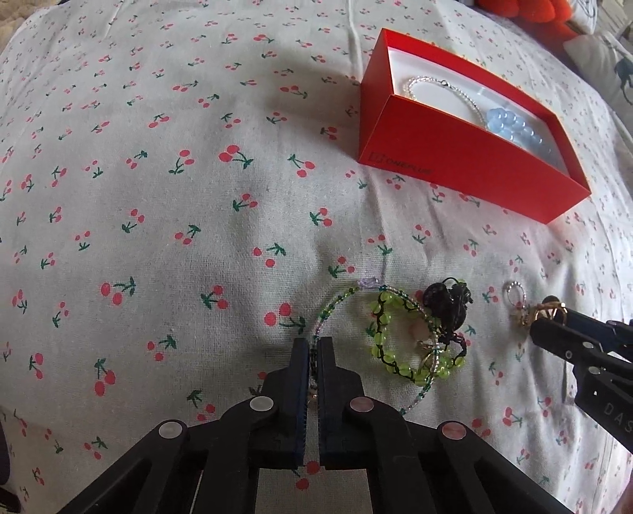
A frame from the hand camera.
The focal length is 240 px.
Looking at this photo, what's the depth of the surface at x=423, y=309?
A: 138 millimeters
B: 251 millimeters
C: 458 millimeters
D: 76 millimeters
A: 138 millimeters
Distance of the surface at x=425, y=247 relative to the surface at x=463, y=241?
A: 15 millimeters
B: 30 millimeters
B: 30 millimeters
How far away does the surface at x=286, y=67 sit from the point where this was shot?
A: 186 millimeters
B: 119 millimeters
A: 186 millimeters
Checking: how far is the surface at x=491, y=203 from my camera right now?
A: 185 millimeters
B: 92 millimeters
A: 185 millimeters
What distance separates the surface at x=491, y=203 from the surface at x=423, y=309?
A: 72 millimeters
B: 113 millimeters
B: 113 millimeters
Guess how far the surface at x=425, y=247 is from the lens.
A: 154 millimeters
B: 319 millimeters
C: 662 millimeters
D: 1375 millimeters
A: 154 millimeters
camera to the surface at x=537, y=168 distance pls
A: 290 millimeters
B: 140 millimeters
B: 140 millimeters
